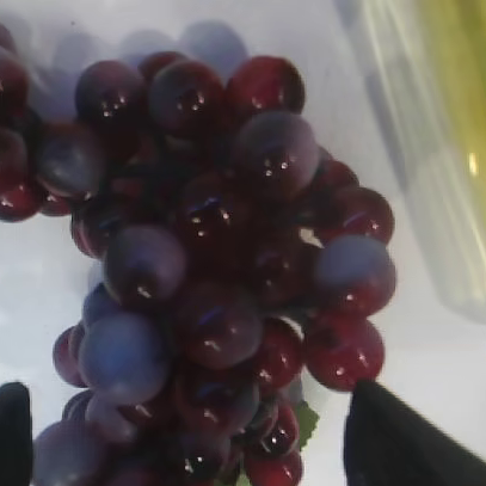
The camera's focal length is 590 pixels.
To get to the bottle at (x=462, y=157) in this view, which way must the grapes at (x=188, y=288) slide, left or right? Right
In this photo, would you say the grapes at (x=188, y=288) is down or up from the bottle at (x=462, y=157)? Down
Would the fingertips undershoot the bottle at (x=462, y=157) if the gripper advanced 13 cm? No
